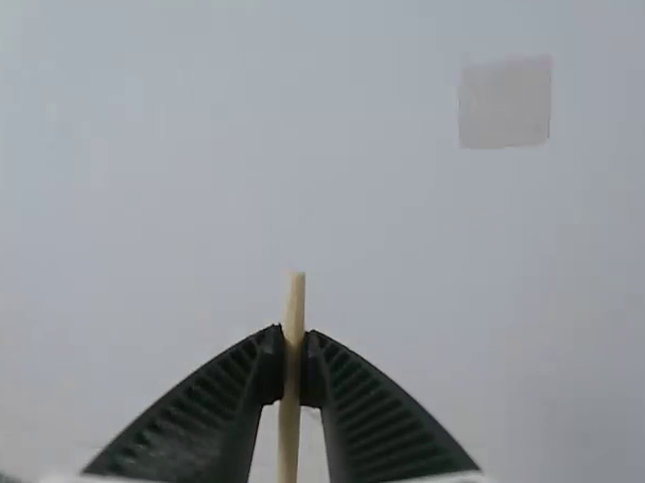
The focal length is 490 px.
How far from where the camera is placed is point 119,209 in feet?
1.34

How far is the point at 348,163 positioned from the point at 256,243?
0.10 meters

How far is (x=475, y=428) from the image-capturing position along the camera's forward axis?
0.39m

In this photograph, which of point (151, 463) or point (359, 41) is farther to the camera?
point (359, 41)

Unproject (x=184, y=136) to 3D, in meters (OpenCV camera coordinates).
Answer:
(-0.104, -0.079, 0.367)

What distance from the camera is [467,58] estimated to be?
29.7 centimetres

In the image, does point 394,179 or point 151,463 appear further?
point 394,179

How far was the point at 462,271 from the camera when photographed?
1.135 ft

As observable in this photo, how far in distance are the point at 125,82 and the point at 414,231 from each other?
9.53 inches

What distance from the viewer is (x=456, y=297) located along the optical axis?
356 mm

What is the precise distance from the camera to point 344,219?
359 millimetres

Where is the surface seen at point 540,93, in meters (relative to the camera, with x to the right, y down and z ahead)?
(0.128, -0.087, 0.291)

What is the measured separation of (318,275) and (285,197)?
6.6 cm

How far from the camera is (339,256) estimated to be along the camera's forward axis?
37.2 cm

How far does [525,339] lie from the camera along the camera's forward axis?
0.35m

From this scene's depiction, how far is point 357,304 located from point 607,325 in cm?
17.0

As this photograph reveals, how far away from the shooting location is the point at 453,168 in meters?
0.32

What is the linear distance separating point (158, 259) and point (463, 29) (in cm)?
29.2

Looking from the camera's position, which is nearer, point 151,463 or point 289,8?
point 151,463

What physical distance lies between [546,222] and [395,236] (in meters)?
0.10

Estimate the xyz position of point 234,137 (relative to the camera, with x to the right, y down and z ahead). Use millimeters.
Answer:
(-64, -76, 357)
